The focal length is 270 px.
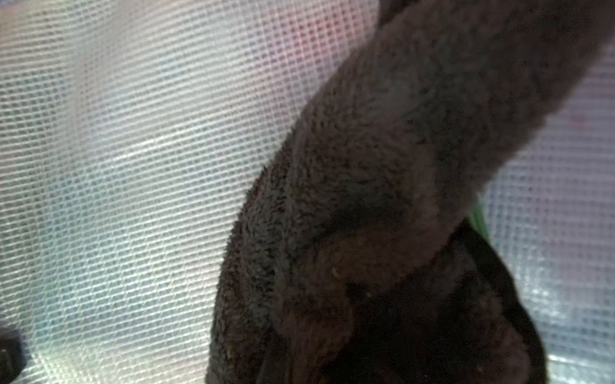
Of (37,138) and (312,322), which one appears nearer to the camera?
(312,322)

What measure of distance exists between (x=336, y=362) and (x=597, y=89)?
0.11m

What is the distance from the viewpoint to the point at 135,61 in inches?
4.17

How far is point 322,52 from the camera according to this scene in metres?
0.10

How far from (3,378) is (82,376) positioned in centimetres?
2.6

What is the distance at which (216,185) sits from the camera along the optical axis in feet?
0.35

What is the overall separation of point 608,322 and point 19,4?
25.8cm

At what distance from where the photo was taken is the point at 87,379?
120 millimetres

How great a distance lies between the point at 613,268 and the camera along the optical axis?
8.4 centimetres

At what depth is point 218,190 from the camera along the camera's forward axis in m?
0.11

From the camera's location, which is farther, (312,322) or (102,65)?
(102,65)

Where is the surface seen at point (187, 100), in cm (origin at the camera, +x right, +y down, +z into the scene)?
(-4.7, -3.4, 10.4)

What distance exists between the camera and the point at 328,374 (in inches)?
2.84

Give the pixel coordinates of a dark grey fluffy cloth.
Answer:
[405,151]

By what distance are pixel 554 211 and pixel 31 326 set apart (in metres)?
0.21

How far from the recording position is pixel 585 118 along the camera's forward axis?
84 mm

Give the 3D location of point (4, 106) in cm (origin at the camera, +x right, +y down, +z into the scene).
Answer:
(-13.8, -3.6, 12.0)
